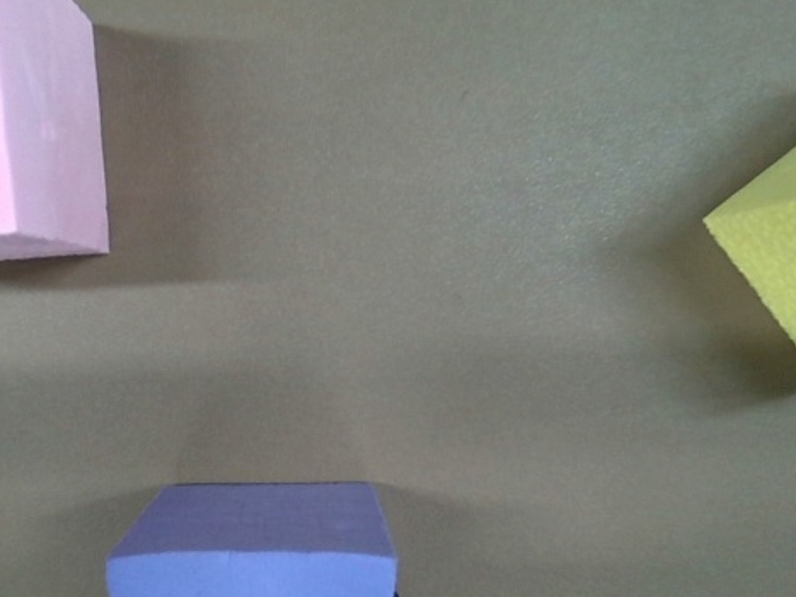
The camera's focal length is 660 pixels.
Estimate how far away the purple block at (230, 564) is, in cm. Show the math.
Actual size ≈ 5.7 cm
Edge pixels: (108, 566), (396, 563)
Apparent size = √((396 − 108)² + (566 − 563)²) = 288 px
Depth = focal length × actual size / apparent size = 660 × 5.7 / 288 = 13.1 cm
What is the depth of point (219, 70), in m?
0.179
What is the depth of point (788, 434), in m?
0.186
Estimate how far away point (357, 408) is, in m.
0.189
